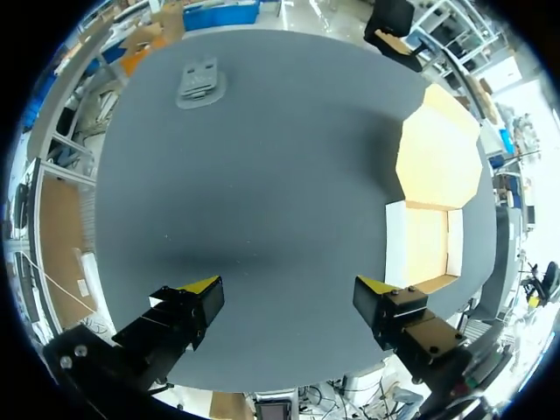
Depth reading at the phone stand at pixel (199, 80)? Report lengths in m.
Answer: That's 0.196m.
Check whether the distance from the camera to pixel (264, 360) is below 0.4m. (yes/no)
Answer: yes
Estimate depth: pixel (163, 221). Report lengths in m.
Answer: That's 0.197m.
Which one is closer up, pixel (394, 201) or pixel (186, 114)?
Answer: That's pixel (186, 114).
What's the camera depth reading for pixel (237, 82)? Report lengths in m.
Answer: Roughly 0.226m.
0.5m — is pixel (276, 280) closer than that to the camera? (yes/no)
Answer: yes
